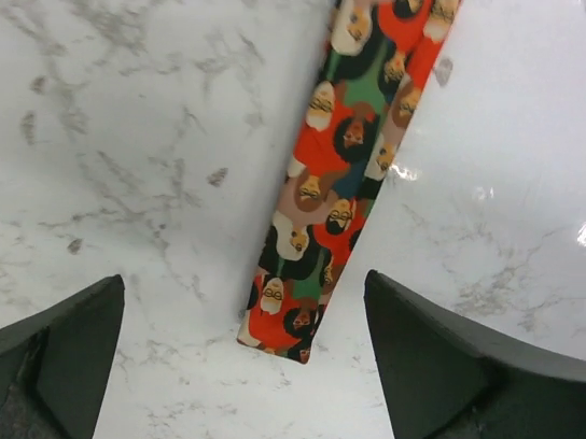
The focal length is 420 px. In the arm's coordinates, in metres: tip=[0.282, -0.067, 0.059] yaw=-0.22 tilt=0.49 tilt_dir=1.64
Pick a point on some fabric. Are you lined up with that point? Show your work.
Fabric: at (393, 17)
Where the gripper would land: (262, 221)
Error right in the picture ≈ 0.049 m
Error up in the picture ≈ 0.087 m
Picture right, in the arm's axes = (cos(yaw), sin(yaw)) = (cos(-0.22), sin(-0.22)) = (0.976, -0.218)
Picture up, in the arm's axes = (-sin(yaw), cos(yaw)) = (0.218, 0.976)
Move = error right × picture right + error up × picture up = 0.049 × (0.976, -0.218) + 0.087 × (0.218, 0.976) = (0.067, 0.074) m
Goal = tip + move = (0.282, -0.067) + (0.067, 0.074) = (0.349, 0.007) m
Distance to move = √(0.067² + 0.074²) = 0.100 m
Lined up (within 0.02 m)? 0.100 ≥ 0.02, so no
